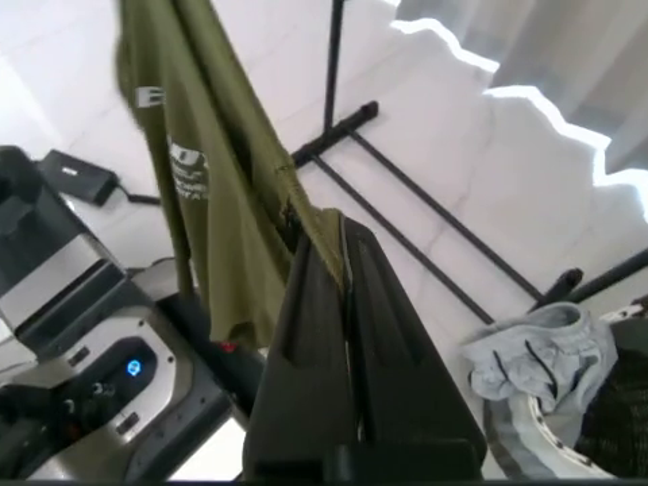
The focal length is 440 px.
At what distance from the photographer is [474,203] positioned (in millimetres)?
1230

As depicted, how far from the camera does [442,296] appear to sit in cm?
109.8

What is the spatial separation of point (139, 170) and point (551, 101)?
4.068ft

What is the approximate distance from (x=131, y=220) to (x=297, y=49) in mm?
797

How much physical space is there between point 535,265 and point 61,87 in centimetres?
147.5

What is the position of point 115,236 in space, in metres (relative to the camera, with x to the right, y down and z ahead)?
(-0.534, -0.015, 1.083)

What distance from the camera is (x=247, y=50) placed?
1.441 metres

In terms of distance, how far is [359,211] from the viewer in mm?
1192

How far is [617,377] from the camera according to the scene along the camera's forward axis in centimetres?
94.9

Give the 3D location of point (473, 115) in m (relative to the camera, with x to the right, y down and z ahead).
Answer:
(0.451, -0.389, 1.365)

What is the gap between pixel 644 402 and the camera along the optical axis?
0.933 meters

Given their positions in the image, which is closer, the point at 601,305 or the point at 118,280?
the point at 118,280

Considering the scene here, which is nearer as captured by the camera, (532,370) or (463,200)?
(532,370)

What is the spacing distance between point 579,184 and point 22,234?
1339 mm

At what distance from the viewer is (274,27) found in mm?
1494

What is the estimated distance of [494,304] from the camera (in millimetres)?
1098

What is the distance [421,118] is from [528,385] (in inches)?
37.83

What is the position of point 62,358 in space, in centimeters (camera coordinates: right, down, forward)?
(-31.1, 13.7, 49.7)

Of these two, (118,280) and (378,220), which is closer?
(118,280)

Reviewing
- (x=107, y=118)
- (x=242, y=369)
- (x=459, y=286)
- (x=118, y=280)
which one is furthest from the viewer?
(x=107, y=118)

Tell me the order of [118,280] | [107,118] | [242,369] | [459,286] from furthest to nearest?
[107,118] > [459,286] > [242,369] > [118,280]

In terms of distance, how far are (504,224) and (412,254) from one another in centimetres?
27.5

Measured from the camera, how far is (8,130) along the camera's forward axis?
1.219 meters
